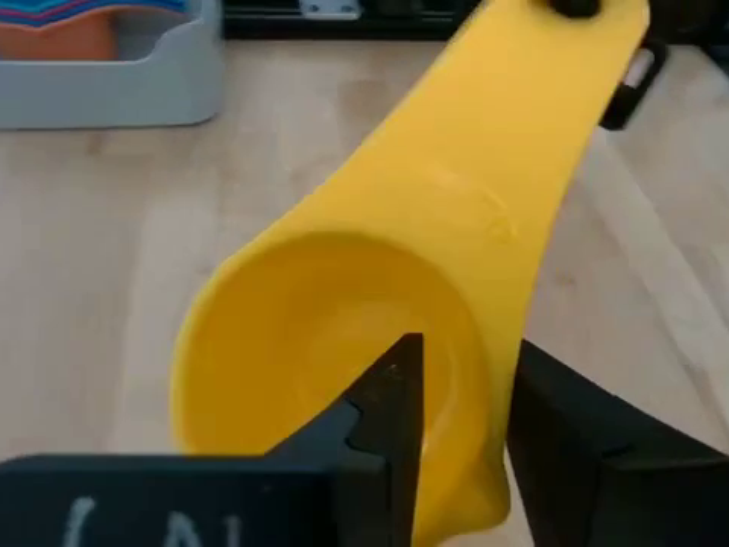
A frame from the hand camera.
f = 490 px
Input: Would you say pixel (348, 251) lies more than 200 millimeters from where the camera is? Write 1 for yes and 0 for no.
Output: 0
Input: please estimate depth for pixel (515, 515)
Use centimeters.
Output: 23.4 centimeters.
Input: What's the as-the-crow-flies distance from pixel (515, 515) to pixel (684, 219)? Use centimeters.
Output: 27.2 centimeters.
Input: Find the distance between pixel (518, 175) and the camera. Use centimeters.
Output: 10.5 centimeters.
